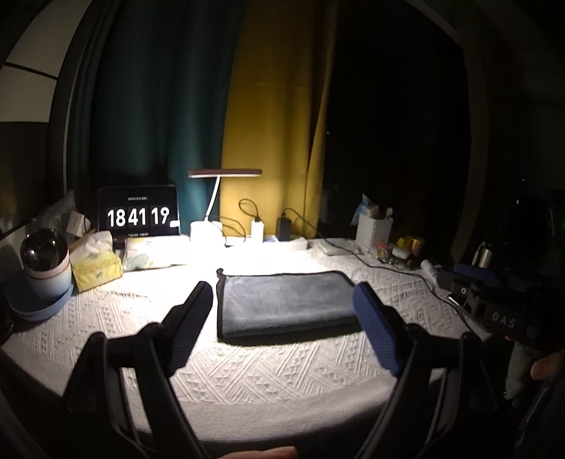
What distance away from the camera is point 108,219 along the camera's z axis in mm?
449

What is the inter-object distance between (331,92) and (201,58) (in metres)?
0.432

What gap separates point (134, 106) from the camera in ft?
1.480

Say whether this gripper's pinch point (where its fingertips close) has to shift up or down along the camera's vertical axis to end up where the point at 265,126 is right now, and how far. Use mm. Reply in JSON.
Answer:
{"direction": "up", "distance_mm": 316}

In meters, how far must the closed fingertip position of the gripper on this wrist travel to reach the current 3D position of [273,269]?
0.412

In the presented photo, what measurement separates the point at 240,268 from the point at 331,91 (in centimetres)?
63.1

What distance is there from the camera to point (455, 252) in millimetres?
906

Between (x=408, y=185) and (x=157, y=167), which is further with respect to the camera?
(x=408, y=185)

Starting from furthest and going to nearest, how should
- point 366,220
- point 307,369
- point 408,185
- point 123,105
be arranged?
point 408,185
point 366,220
point 123,105
point 307,369

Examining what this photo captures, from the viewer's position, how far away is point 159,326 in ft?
0.226

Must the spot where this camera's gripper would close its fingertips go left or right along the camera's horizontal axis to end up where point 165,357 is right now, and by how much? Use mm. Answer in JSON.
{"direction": "left", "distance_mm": 42}

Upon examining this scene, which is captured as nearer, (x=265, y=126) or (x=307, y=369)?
(x=307, y=369)

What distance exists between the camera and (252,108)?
532 mm

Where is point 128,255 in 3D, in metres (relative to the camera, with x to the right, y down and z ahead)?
(-0.362, 0.065, 0.419)

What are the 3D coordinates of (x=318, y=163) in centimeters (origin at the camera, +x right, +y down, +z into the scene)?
(11.4, -19.2, 62.3)

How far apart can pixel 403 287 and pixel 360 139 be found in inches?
20.62

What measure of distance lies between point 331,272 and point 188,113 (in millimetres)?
568

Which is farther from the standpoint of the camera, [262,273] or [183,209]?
[183,209]

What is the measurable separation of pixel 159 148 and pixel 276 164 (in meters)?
0.364

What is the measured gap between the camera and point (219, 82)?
512 mm

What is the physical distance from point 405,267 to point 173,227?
2.292 feet

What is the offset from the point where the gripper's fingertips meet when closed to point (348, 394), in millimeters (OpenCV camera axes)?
(89, 186, 81)

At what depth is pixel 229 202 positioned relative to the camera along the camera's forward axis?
25.30 inches

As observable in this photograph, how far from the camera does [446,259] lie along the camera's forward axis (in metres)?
0.961

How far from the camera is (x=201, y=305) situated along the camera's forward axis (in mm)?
93

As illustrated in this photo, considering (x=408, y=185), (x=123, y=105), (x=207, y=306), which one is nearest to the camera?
(x=207, y=306)

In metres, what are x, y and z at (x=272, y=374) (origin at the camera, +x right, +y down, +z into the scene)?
(-0.011, 0.200, 0.247)
